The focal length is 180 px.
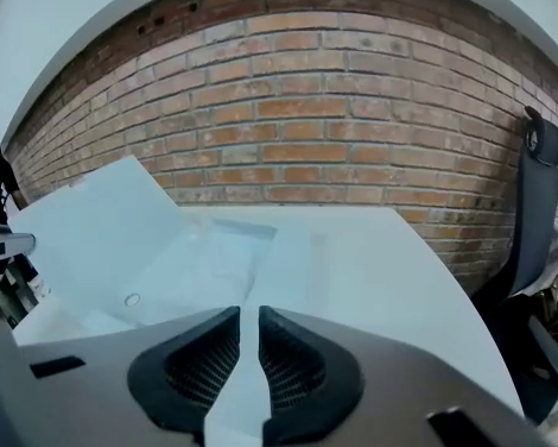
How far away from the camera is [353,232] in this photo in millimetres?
412

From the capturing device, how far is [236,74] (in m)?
0.379

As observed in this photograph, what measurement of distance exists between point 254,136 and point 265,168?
94 millimetres

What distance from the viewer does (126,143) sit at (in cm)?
47.3

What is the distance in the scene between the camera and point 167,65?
35.8 centimetres

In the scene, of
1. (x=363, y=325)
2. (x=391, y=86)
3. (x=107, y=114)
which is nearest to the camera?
(x=363, y=325)

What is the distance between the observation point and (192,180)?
530 millimetres

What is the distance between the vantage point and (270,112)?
1.397 feet

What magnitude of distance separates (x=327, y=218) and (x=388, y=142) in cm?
27.1

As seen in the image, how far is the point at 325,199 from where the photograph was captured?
528 mm

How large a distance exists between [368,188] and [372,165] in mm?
65

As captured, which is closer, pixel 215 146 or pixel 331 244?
pixel 331 244

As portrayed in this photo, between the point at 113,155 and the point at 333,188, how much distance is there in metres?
0.810

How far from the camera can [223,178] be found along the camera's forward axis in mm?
522

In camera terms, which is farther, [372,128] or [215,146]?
[215,146]

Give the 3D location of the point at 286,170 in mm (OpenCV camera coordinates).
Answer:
(24, -149, 498)

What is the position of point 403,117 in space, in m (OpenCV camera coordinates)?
(0.339, -0.278, 0.399)

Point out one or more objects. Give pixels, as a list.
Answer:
- thin folder sheet (234, 423)
